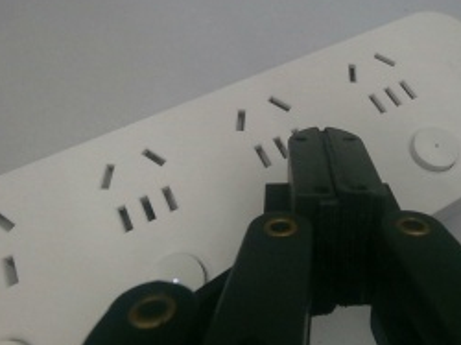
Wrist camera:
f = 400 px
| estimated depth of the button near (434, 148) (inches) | 4.9 |
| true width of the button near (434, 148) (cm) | 1.5 |
